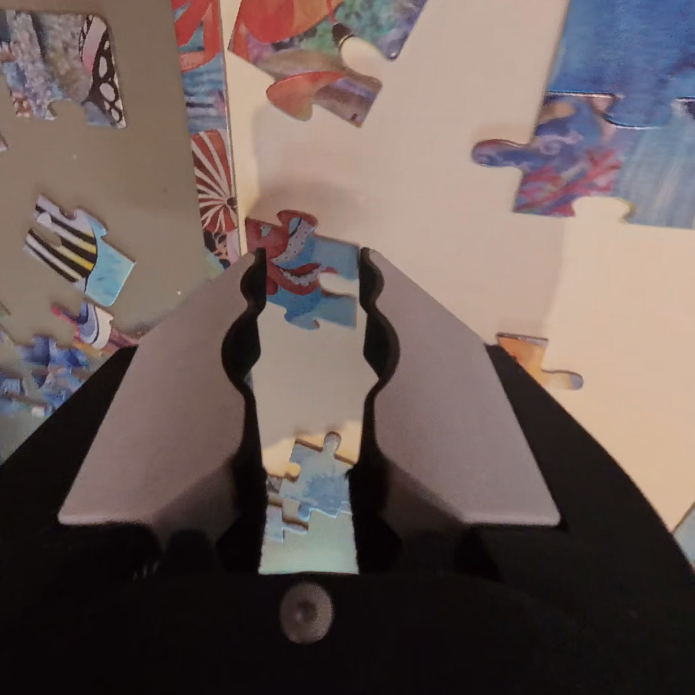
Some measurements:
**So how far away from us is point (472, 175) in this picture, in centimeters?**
approximately 13.8 cm

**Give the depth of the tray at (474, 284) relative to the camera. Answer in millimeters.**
approximately 161 mm

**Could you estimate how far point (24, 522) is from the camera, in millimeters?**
approximately 61 mm

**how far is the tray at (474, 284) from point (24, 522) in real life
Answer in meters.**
approximately 0.140 m

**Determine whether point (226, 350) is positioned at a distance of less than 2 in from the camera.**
no

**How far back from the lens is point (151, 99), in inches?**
approximately 5.6 in

